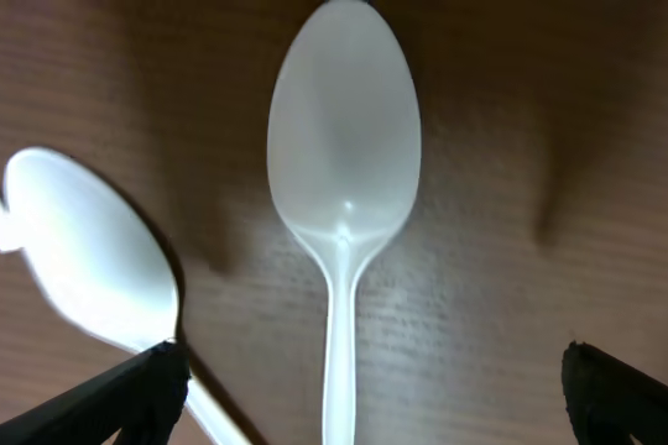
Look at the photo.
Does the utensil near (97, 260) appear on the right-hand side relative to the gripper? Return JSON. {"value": false}
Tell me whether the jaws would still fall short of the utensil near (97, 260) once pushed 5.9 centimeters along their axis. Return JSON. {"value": false}
